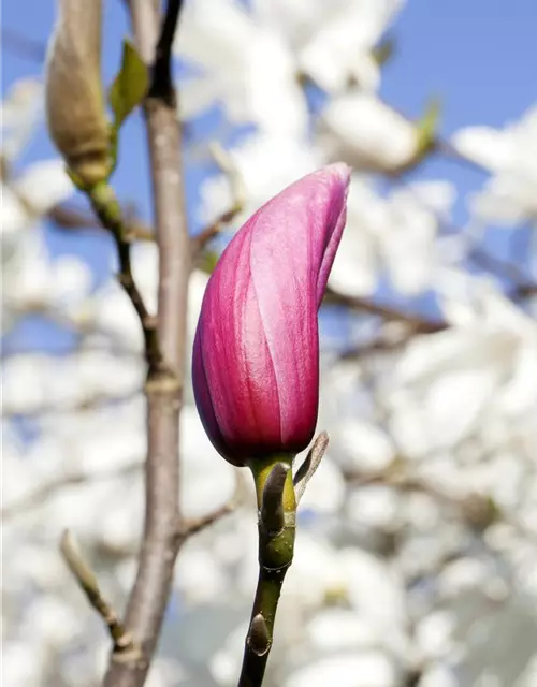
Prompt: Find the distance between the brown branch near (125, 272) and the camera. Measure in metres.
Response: about 0.437 m

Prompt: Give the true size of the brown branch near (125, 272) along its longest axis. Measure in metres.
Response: about 0.057 m

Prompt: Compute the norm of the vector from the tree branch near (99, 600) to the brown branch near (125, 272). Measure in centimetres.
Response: about 9.5 cm

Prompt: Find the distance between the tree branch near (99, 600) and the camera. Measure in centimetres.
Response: about 41.3 cm

